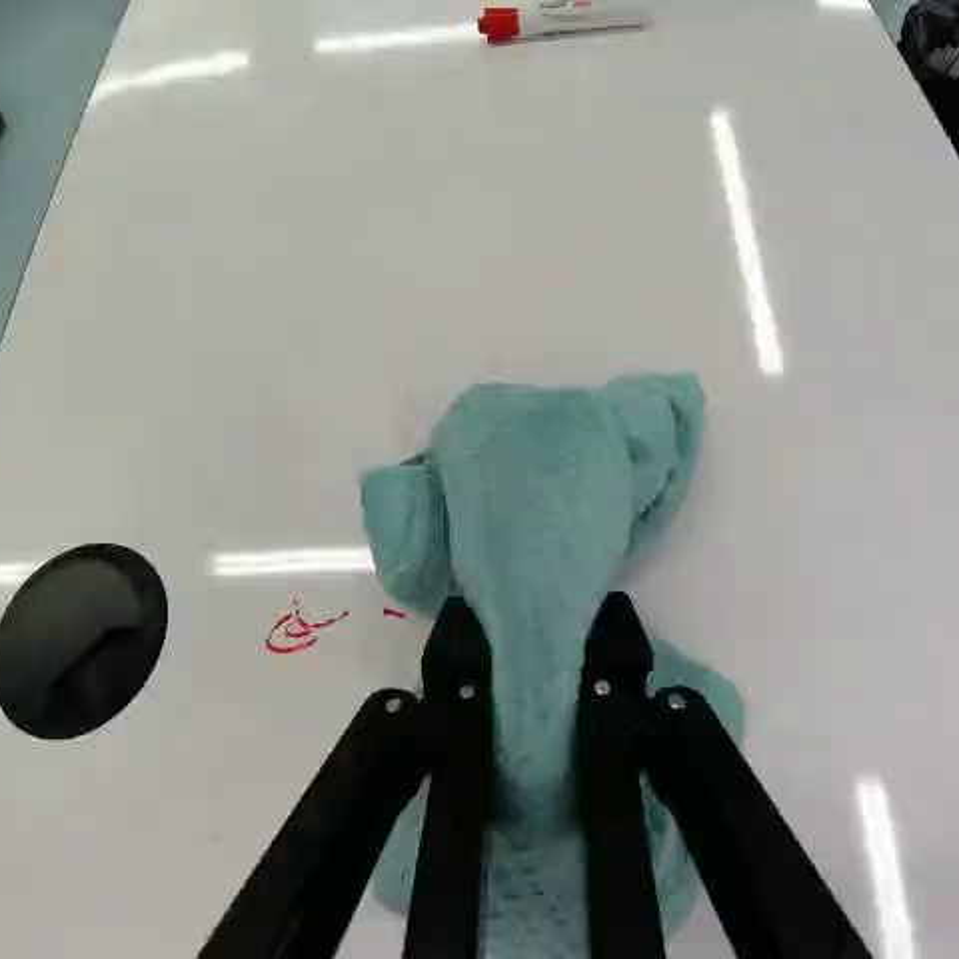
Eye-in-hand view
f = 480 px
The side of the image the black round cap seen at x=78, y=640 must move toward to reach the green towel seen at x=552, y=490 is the right.
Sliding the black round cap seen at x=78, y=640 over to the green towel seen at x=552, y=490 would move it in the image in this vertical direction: up.
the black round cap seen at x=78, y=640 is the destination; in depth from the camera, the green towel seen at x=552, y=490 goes farther
